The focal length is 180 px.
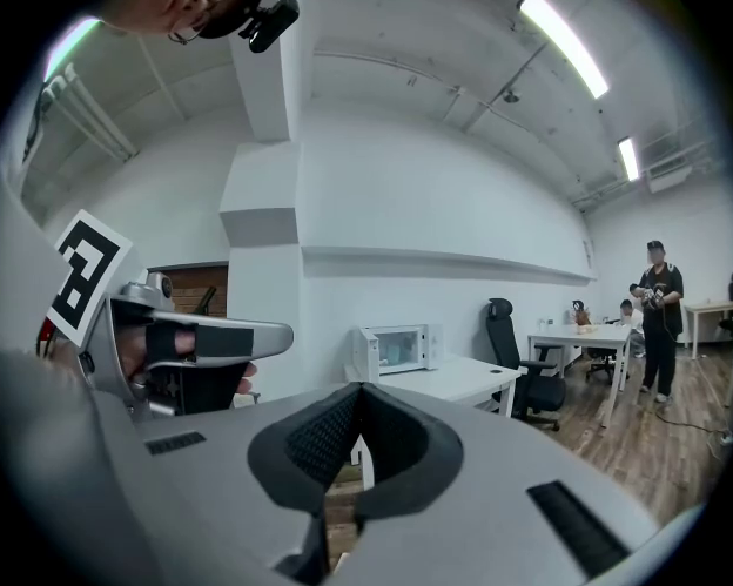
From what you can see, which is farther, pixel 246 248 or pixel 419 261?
pixel 419 261

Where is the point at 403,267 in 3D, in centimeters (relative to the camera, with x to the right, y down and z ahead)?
(25.9, -18.2, 122.1)

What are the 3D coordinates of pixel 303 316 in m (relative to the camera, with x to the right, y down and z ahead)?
(-0.366, 0.137, 0.996)

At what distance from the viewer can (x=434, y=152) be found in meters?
1.256

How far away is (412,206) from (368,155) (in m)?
0.508

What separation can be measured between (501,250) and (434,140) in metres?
1.170

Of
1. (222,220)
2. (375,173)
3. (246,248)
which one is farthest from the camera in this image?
(375,173)

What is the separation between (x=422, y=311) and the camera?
1213 millimetres

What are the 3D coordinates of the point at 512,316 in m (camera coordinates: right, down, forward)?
(1.398, 0.222, 1.409)

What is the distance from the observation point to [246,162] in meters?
0.748

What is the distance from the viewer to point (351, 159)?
3.524ft

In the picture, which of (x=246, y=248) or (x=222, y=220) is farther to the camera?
(x=246, y=248)

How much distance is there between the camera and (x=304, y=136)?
102.3 centimetres

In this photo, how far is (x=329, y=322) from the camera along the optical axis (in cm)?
108.0

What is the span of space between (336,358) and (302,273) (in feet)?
1.855

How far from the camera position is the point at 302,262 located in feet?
3.347

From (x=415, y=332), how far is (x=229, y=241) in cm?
112.7

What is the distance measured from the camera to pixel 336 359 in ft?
3.485

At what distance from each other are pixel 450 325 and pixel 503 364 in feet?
1.642

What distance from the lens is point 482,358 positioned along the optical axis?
128.6 cm

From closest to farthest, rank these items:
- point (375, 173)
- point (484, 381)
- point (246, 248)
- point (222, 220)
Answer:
point (484, 381)
point (222, 220)
point (246, 248)
point (375, 173)

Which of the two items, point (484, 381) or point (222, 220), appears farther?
point (222, 220)

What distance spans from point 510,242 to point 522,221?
1.418ft
